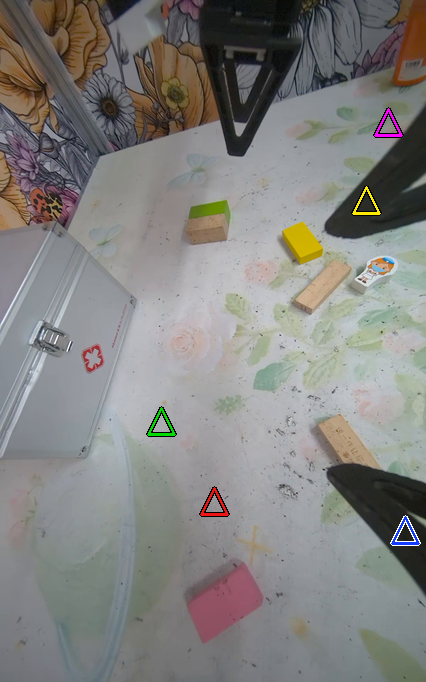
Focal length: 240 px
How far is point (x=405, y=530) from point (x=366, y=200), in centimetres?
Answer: Around 9.3 centimetres.
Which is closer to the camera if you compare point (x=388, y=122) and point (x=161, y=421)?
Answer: The closer one is point (x=161, y=421).
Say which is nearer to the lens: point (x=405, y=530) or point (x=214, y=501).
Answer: It looks like point (x=405, y=530) is nearer.
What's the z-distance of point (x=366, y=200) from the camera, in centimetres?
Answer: Approximately 7.3 centimetres.
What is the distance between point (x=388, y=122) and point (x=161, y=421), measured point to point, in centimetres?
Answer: My estimate is 58.9 centimetres.
